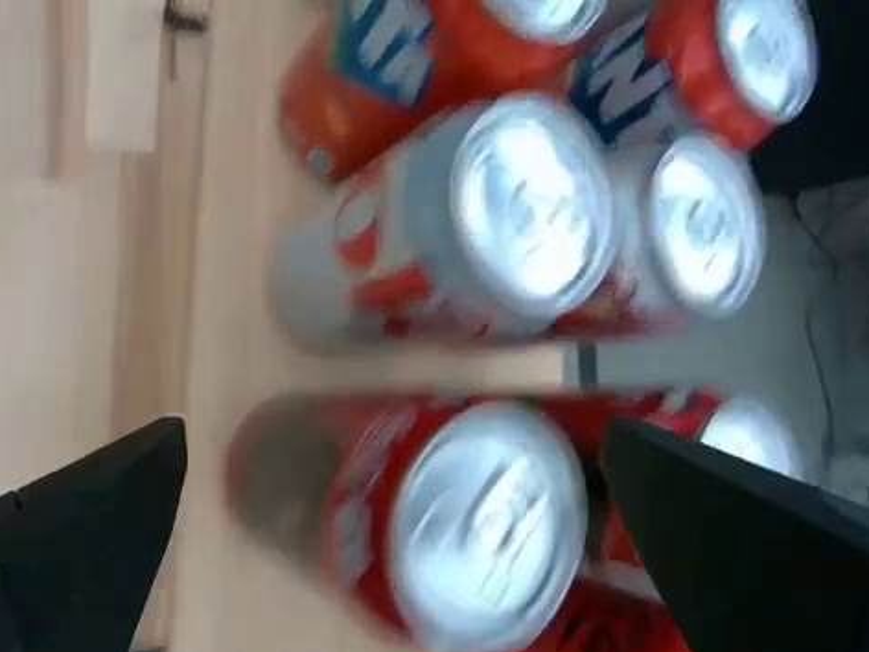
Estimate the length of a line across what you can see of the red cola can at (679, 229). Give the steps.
Actual size ≈ 6.6 cm
Endpoints: (644, 334), (711, 139)
Size in pixels = √((711 - 644)² + (334 - 139)²) = 206 px
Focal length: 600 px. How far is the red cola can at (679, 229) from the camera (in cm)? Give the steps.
Distance from the camera = focal length · actual size / size in pixels = 600 · 6.6 / 206 = 19.2 cm
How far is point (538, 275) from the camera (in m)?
0.152
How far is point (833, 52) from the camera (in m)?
1.730
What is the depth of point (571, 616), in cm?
20.5
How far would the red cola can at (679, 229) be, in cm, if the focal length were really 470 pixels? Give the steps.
Distance from the camera = focal length · actual size / size in pixels = 470 · 6.6 / 206 = 15.1 cm
